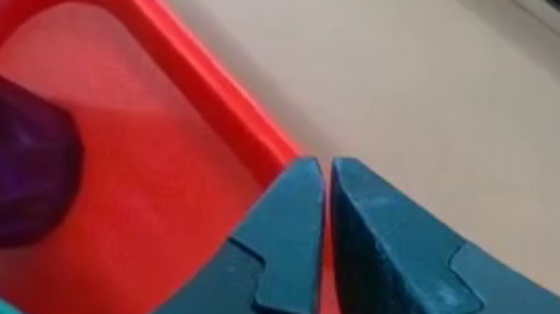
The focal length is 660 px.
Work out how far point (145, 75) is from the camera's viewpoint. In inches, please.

10.7

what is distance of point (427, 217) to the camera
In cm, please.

8.4

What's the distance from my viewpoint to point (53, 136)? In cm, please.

26.0

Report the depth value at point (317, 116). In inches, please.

9.7

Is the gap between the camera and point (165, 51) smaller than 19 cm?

No.

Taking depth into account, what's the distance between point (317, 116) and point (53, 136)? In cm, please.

10.4

